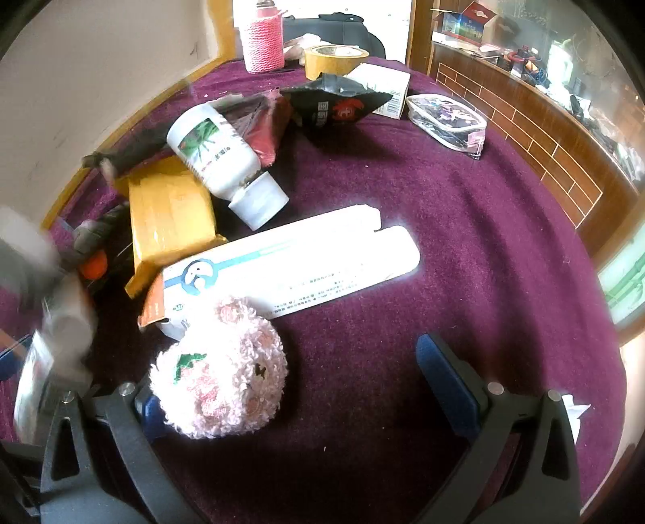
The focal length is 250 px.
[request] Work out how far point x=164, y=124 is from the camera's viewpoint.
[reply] 10.5 centimetres
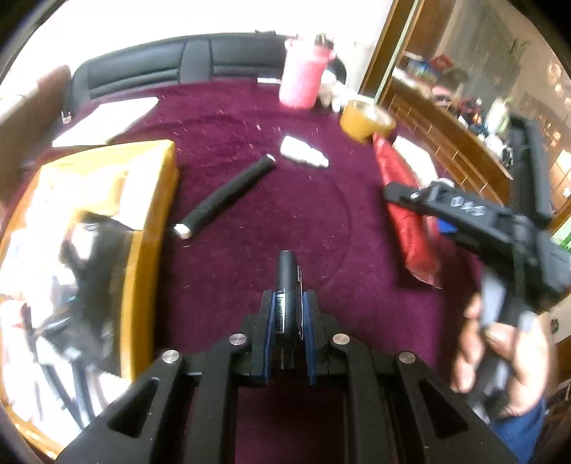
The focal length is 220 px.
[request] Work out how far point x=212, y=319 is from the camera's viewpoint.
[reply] 15.1 centimetres
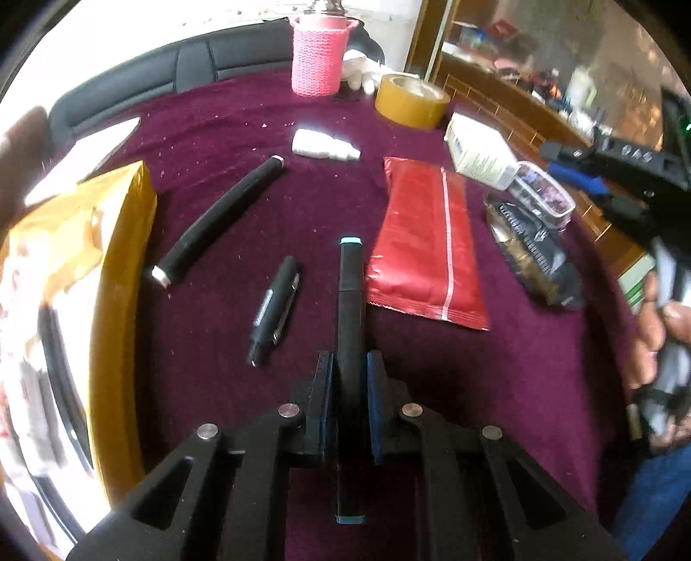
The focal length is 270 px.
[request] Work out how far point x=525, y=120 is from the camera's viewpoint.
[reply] 61.3 centimetres
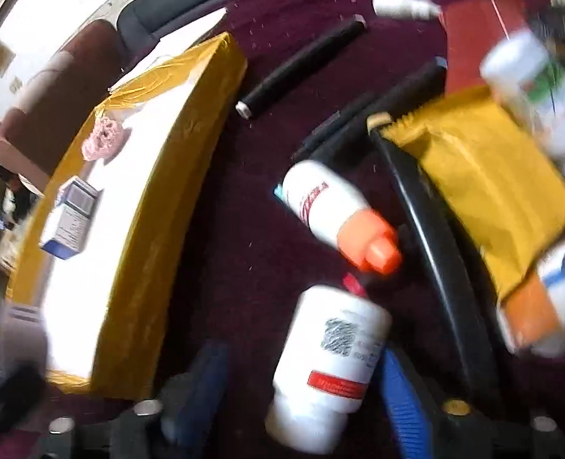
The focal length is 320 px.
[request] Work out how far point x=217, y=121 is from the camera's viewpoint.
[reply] 23.0 centimetres
